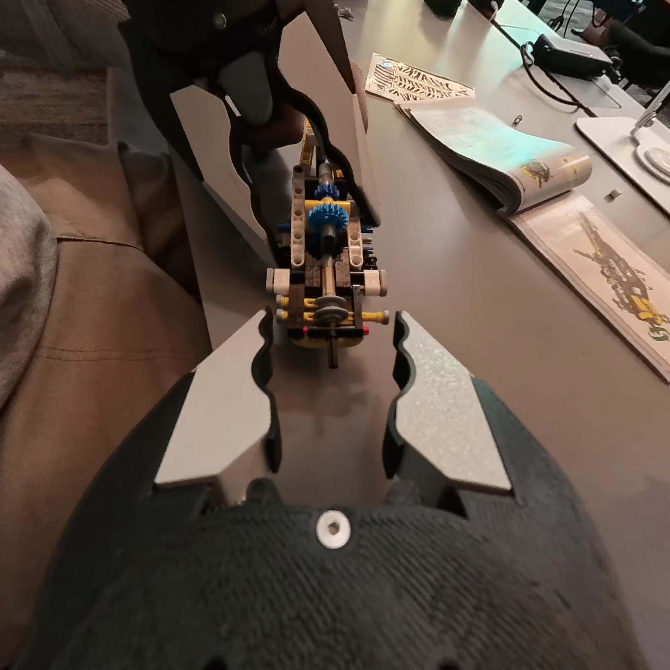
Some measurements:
Along the depth axis, point <479, 113> lies beyond point <64, 239> by sixteen centimetres.
Point <342, 577> appears at a camera distance of four centimetres.
The depth of point <393, 583> is four centimetres.
Looking through the camera, point <102, 433> is about seventeen centimetres away.
From where the picture was taken, point <624, 210> is about thirty-three centimetres away.
As far as I can tell, point <489, 112> is thirty-six centimetres from the camera.
